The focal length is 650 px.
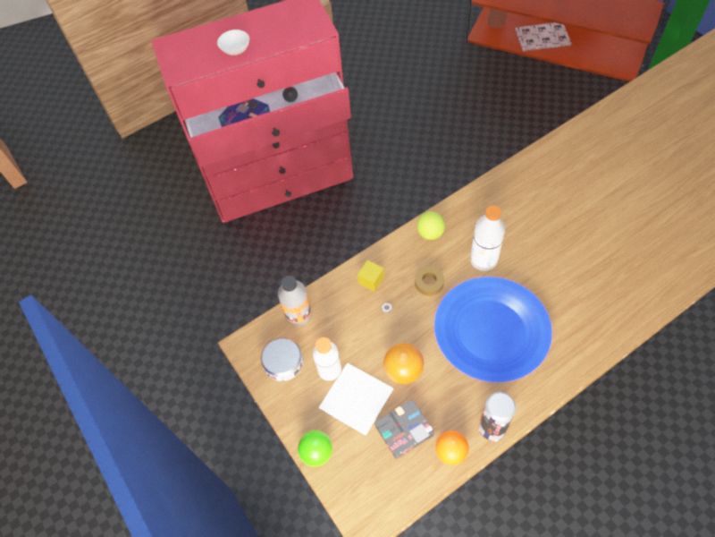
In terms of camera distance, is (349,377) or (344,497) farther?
(349,377)

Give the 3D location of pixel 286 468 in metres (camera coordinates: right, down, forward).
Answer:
(-0.236, 0.665, 2.155)

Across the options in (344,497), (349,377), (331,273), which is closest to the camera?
(344,497)

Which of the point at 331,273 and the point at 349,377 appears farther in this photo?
the point at 331,273

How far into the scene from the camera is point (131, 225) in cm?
270.7

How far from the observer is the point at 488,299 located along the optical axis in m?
1.400

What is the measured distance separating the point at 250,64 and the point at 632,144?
1.185 m

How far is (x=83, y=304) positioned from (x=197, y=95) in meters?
0.986

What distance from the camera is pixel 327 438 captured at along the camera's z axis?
48.11 inches

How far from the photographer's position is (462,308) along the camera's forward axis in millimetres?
1391

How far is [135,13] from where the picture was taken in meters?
2.573

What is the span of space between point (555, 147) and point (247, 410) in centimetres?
135.5

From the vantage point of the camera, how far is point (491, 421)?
116.0cm

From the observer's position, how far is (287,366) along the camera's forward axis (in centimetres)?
131.6

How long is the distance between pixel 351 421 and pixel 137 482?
0.486 meters

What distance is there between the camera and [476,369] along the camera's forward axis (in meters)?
1.311

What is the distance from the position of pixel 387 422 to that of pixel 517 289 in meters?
0.408

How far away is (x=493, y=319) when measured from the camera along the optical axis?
1.375m

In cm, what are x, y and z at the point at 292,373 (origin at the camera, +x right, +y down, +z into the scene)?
(-13.2, 21.4, 131.9)

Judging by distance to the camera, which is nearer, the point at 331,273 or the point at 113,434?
the point at 113,434

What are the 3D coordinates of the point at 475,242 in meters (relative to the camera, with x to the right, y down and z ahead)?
(0.251, -0.056, 1.381)

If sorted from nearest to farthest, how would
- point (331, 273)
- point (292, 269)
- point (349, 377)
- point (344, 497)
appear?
point (344, 497)
point (349, 377)
point (331, 273)
point (292, 269)

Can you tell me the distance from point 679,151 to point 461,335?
0.742 metres
